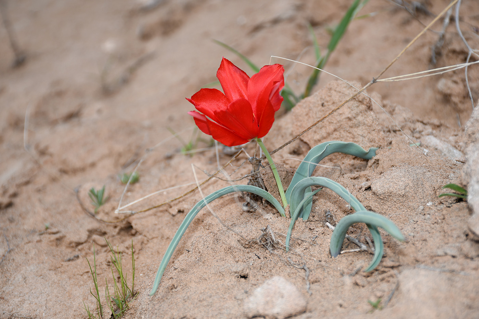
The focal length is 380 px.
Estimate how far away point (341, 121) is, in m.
0.36
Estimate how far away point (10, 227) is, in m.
0.40
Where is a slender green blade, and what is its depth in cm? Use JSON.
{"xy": [197, 211], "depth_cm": 29.0}
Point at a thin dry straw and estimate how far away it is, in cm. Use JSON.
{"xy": [350, 98], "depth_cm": 29.2}
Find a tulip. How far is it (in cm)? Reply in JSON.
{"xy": [241, 107], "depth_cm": 25.6}
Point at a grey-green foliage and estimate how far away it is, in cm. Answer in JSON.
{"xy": [303, 204], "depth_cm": 28.5}
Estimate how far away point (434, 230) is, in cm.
26.7
